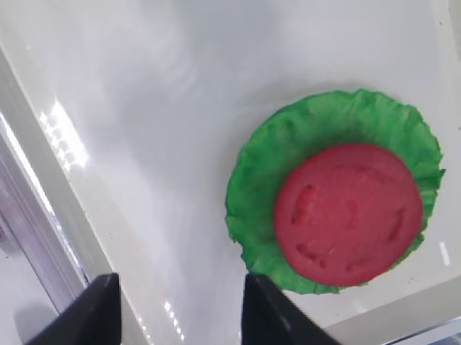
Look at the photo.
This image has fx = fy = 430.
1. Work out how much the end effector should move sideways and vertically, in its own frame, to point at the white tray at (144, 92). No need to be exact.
left 2 cm, up 3 cm
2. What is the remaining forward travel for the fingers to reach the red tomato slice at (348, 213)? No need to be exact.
11 cm
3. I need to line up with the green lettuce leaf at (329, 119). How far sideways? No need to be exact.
right 8 cm
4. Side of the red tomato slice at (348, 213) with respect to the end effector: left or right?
right
